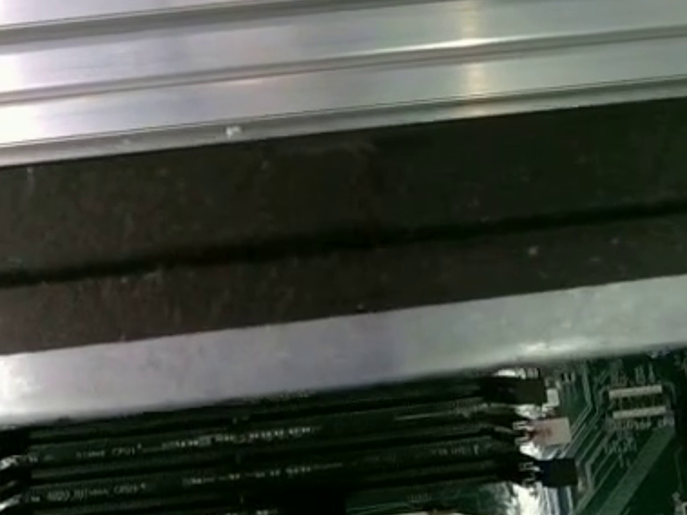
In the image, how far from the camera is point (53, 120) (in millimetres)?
220

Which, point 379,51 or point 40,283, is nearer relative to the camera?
point 40,283

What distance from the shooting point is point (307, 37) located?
234 mm

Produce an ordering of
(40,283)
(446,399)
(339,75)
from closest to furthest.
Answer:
(40,283) < (446,399) < (339,75)

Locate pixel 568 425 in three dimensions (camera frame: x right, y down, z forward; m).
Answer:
(0.055, 0.042, 0.187)

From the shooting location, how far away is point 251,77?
230mm

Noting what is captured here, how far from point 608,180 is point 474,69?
19.6 centimetres

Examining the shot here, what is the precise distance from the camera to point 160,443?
0.190 meters

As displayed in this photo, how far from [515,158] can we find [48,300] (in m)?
0.035

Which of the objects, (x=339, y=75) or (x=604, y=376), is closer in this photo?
(x=604, y=376)

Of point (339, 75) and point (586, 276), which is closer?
point (586, 276)

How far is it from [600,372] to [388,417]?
0.061m

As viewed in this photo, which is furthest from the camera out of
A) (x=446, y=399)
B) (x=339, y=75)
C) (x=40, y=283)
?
(x=339, y=75)

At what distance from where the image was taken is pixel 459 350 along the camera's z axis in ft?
0.175

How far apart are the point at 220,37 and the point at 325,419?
12.6cm

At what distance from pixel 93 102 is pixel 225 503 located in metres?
0.129

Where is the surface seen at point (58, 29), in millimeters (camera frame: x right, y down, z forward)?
(-93, -75, 223)

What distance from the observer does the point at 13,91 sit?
219 mm

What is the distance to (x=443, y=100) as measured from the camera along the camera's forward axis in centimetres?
23.7

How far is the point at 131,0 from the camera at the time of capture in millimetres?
228

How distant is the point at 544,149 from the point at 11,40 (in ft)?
0.712

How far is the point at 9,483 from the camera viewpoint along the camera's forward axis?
177 mm

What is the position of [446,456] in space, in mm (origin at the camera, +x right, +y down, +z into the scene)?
(27, 53, 198)
